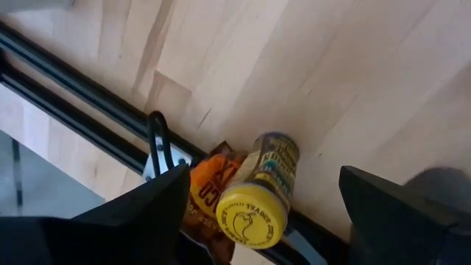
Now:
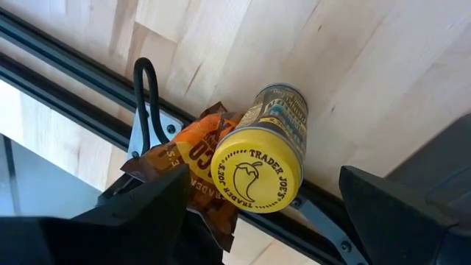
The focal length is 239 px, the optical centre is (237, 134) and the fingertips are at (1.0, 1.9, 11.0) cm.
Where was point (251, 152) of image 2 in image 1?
[247, 205]
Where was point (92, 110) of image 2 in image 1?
[111, 136]
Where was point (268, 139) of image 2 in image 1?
[261, 196]
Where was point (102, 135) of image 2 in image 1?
[118, 159]
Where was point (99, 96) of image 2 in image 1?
[118, 126]
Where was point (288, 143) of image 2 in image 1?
[276, 199]
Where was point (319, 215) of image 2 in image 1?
[303, 242]
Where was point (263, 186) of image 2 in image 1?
[256, 230]
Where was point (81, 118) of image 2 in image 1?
[101, 143]
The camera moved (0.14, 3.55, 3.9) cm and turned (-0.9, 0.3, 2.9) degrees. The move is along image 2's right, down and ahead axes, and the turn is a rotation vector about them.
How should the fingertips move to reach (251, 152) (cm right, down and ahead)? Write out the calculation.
In image 1: (247, 205)
Lens distortion: small
With the camera's turn undone = (247, 205) rotated by (0.9, -0.3, -2.9) degrees = (249, 200)
Parallax in y = 200 - 152 = 48 px
Pixels from centre = 200 - 134 = 66 px
Depth = (focal length * move down - pixels from centre * move ahead) / parallax = (239 * 3.55 - 66 * 3.9) / 48 = (848.45 - 257.4) / 48 = 591.05 / 48 = 12.3 cm
Right of the camera = (x - centre x) * depth / focal length = (251 - 237) * 12.3 / 239 = 0.7 cm
Down from the camera = (y - centre y) * depth / focal length = (152 - 134) * 12.3 / 239 = 0.9 cm
From the fingertips = (right, down, depth) - fingertips = (0.7, 0.9, 12.3) - (1.0, 1.9, 11.0) = (-0.3, -1.0, 1.3) cm
If I closed now, would that point be between the fingertips? no
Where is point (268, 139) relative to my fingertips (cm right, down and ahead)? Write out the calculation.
In image 1: (261, 196)
Lens distortion: small
With the camera's turn undone = (261, 196) rotated by (0.9, -0.3, -2.9) degrees = (263, 191)
Parallax in y = 191 - 139 = 52 px
Pixels from centre = 191 - 134 = 57 px
Depth = (focal length * move down - pixels from centre * move ahead) / parallax = (239 * 3.55 - 57 * 3.9) / 52 = (848.45 - 222.3) / 52 = 626.15 / 52 = 12.0 cm
Right of the camera = (x - centre x) * depth / focal length = (268 - 237) * 12.0 / 239 = 1.6 cm
Down from the camera = (y - centre y) * depth / focal length = (139 - 134) * 12.0 / 239 = 0.3 cm
From the fingertips = (right, down, depth) - fingertips = (1.6, 0.3, 12.0) - (1.0, 1.9, 11.0) = (0.6, -1.6, 1.0) cm
If I closed now, would that point be between the fingertips? no
